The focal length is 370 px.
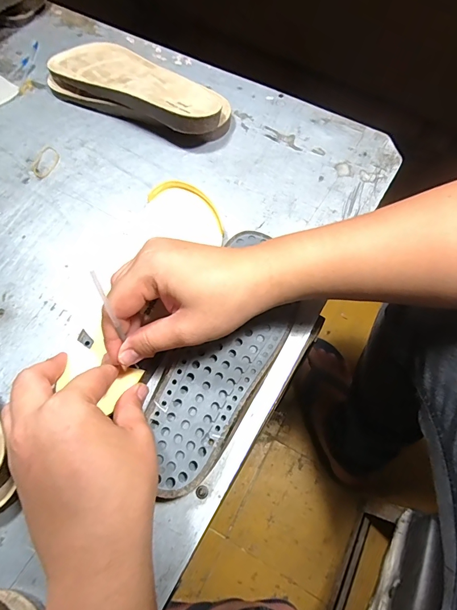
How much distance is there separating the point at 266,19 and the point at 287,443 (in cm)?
111.8

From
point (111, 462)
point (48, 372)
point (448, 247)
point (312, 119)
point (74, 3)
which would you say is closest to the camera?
point (111, 462)

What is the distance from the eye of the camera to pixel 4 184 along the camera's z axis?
18.06 inches

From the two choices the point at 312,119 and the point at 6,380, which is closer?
the point at 6,380

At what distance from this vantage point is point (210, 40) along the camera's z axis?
4.042ft

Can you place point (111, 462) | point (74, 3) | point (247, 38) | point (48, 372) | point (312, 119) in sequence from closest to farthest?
point (111, 462), point (48, 372), point (312, 119), point (247, 38), point (74, 3)

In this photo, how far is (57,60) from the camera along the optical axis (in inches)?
20.45

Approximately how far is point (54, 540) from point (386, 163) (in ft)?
1.656

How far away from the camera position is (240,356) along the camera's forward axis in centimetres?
34.6

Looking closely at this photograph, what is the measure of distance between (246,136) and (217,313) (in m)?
0.308

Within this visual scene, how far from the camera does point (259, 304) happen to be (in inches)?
11.46

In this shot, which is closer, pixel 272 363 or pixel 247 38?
pixel 272 363

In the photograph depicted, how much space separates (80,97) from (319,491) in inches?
30.71

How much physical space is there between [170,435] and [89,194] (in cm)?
30.5

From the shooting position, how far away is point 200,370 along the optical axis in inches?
13.39

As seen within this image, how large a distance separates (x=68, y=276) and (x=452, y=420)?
1.376 ft

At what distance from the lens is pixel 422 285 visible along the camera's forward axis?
0.281 m

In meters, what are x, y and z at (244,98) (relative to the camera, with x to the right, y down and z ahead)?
(0.022, -0.287, 0.515)

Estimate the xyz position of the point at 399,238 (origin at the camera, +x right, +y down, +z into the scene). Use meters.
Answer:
(0.128, -0.050, 0.276)

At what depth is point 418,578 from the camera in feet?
1.381

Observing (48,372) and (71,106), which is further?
(71,106)

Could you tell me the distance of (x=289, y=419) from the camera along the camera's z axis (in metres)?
0.776

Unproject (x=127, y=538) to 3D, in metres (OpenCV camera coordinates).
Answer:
(-0.059, 0.137, 0.217)
